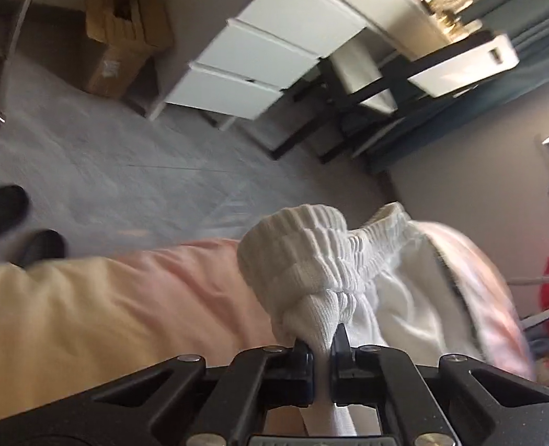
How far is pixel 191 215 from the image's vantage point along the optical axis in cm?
114.5

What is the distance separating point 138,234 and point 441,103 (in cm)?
154.0

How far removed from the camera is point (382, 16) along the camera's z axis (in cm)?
99.7

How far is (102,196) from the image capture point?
0.964m

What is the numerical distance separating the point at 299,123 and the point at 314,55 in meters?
0.694

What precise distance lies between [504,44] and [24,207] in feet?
4.743

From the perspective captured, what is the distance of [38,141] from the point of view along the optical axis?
0.886 metres

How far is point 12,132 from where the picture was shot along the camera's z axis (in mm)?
837

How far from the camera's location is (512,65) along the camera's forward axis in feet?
3.839

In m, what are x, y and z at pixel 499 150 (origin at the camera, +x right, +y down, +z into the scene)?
(1.106, -0.375, 1.677)

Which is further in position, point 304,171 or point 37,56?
point 304,171

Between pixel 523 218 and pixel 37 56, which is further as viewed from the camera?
pixel 523 218

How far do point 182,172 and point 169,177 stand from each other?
5.8 centimetres

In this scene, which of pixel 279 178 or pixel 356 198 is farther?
pixel 356 198

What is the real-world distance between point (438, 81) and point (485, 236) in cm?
87.8

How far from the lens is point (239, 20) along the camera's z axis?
885mm

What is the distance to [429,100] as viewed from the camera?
1.432 m

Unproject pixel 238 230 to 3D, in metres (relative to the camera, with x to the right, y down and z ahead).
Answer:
(-0.117, 0.025, 1.248)

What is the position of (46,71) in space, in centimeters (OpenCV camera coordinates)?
(-71.0, -45.8, 97.3)

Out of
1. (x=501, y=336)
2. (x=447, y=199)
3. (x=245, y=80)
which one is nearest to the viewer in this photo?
(x=501, y=336)

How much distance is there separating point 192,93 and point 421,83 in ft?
2.554

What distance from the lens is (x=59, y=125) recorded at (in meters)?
0.946

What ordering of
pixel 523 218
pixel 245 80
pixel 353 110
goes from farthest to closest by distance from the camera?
1. pixel 523 218
2. pixel 353 110
3. pixel 245 80
